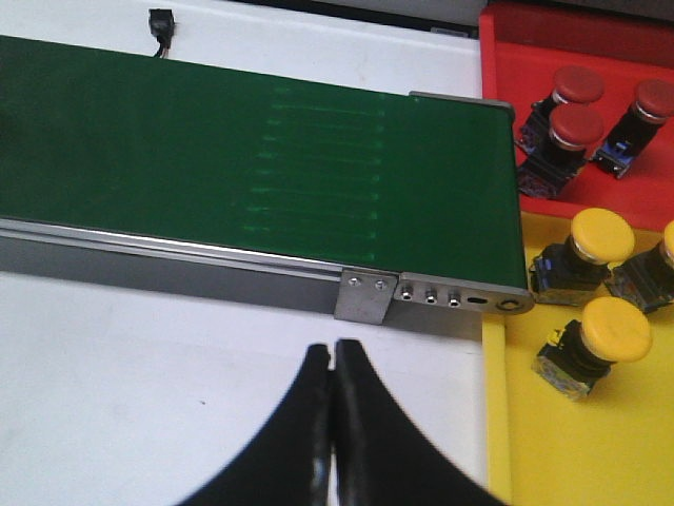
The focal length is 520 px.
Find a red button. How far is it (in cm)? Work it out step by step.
Position in the image: (579, 84)
Edges: (554, 84), (602, 84)
Size in pixels = 602 - 554 = 48 px
True size ≈ 3.6 cm
Distance from the camera = focal length × true size / size in pixels = 520 × 3.6 / 48 = 39.0 cm
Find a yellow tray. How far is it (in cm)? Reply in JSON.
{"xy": [600, 448], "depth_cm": 32.2}
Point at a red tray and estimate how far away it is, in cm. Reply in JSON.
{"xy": [528, 41], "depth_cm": 52.7}
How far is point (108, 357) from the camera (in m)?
0.331
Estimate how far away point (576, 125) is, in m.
0.362
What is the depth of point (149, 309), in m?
0.349
